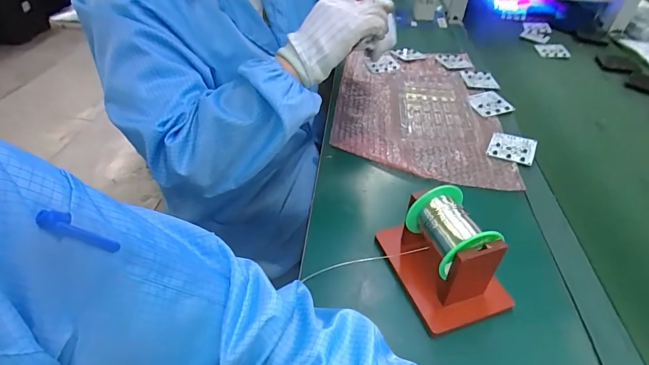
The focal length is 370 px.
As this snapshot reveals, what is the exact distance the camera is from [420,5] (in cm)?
106.1

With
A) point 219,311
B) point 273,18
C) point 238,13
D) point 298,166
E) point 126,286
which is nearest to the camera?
point 126,286

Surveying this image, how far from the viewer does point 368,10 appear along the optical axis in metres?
0.45

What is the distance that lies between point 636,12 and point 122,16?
133.9cm

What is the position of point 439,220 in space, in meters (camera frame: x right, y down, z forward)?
(0.116, 0.039, 0.371)

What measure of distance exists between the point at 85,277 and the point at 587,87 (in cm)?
99.2

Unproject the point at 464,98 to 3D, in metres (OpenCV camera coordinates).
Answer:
(0.271, -0.162, 0.715)

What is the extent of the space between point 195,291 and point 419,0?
1.05 meters

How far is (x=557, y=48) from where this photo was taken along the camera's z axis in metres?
0.94

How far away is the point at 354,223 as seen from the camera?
0.65 m

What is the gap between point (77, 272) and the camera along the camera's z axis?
19.8 cm

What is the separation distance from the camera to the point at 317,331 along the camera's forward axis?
282 millimetres

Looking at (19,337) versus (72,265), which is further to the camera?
(72,265)

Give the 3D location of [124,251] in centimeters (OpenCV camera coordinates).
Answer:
(-11.9, 4.1, 21.7)

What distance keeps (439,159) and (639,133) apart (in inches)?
16.39

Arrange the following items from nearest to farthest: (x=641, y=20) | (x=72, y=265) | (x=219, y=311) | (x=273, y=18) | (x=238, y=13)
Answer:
(x=72, y=265) < (x=219, y=311) < (x=238, y=13) < (x=273, y=18) < (x=641, y=20)

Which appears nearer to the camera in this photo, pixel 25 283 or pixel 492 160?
pixel 25 283

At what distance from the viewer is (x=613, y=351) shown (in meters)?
0.36

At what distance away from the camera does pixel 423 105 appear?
0.70 m

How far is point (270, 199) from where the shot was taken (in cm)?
71.2

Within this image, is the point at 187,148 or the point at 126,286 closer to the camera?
the point at 126,286

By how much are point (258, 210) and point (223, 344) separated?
0.47 metres

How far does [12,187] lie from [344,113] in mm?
566
